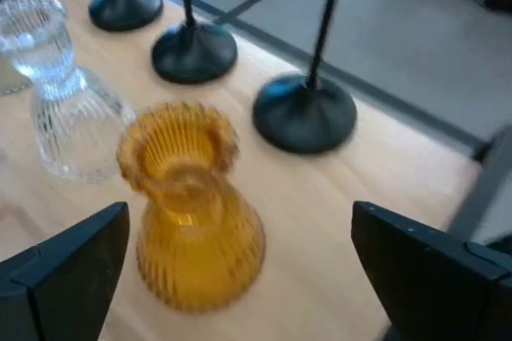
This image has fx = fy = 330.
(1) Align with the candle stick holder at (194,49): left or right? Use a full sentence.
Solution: In the photo, the candle stick holder at (194,49) is found to the left of the gripper.
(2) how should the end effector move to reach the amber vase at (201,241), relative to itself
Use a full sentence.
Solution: The fingertips will meet the amber vase after a gripper-frame move of 0.017 m to the left, 0.025 m down and 0.027 m forward.
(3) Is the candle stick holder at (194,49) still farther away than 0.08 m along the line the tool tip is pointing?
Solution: Yes
